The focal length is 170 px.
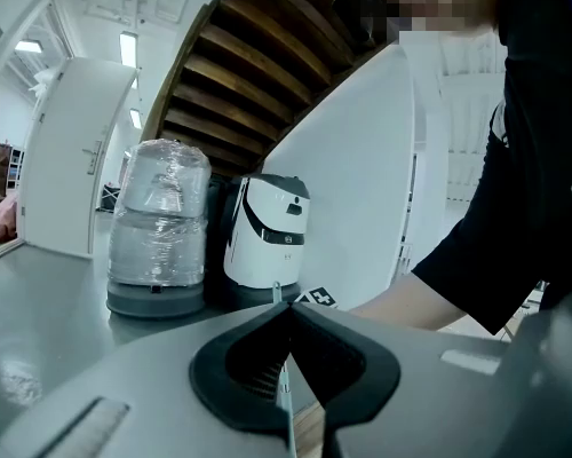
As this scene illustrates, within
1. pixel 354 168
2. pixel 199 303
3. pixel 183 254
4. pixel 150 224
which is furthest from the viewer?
pixel 354 168

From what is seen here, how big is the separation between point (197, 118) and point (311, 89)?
1.184 meters

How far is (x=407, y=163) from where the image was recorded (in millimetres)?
973

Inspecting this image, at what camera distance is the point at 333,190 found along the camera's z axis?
140.2 centimetres

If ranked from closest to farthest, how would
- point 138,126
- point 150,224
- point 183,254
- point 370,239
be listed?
point 150,224 < point 183,254 < point 370,239 < point 138,126

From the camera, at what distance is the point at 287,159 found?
6.125 ft

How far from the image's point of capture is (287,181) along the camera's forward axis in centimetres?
122.8

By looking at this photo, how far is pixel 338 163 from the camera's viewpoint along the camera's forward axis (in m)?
1.384

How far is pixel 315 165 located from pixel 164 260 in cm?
143.9

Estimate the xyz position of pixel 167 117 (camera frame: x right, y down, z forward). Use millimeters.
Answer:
(-1135, -1044, 1258)

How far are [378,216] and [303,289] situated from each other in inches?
35.16

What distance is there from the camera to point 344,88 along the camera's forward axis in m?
1.354

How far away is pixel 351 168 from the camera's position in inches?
50.71

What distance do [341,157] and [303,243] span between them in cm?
81.0

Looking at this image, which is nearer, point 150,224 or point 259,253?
point 150,224

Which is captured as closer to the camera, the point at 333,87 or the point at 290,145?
the point at 333,87

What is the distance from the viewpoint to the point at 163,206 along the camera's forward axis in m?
0.831

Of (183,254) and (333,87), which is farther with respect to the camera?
(333,87)

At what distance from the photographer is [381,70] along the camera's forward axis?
1.066m

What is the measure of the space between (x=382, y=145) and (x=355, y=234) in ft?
2.294

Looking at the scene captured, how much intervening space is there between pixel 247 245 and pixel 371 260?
86.8cm

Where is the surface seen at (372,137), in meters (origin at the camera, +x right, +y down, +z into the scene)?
(0.679, -0.706, 1.160)

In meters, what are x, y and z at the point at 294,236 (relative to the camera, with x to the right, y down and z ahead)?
(0.066, 0.058, 1.329)
